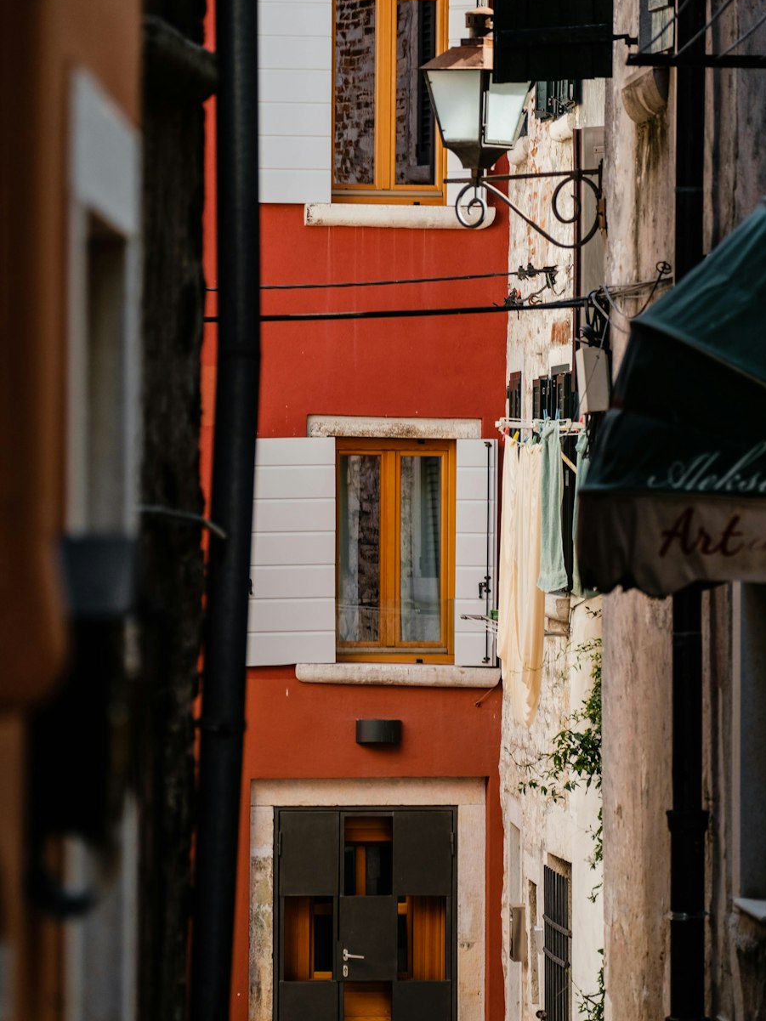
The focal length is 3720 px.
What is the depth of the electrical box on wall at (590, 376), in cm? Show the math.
Edge pixels: (586, 345), (592, 413)
Physical span ~ 32.0 cm
Span in the image = sqrt((592 - 586)**2 + (413 - 345)**2) = 68 px
Distance = focal length * physical span / span in the image = 3720 * 32.0 / 68 = 1750.6 cm
